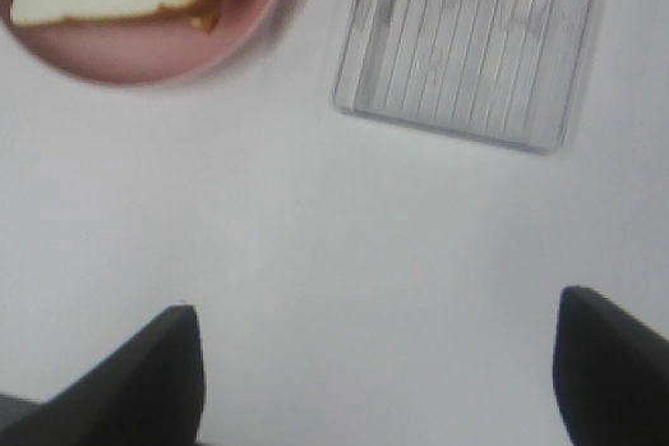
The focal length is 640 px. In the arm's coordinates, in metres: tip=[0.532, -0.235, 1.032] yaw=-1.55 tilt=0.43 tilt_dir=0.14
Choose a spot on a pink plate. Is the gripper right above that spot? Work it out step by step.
Pink plate: pixel (157, 51)
Where the gripper would land: (378, 253)
Gap right in the picture ≈ -0.143 m
Gap up in the picture ≈ 0.128 m
Picture right, in the arm's axes = (cos(yaw), sin(yaw)) = (cos(-1.55), sin(-1.55)) = (0.021, -1.000)
Picture up, in the arm's axes = (-sin(yaw), cos(yaw)) = (1.000, 0.021)
Move = gap right * picture right + gap up * picture up = -0.143 * (0.021, -1.000) + 0.128 * (1.000, 0.021) = (0.125, 0.146) m
New position = tip + move = (0.532, -0.235) + (0.125, 0.146) = (0.657, -0.089) m
Distance to move = sqrt(0.125^2 + 0.146^2) = 0.192 m
Lined up (within 0.02 m)? 0.192 >= 0.02, so no
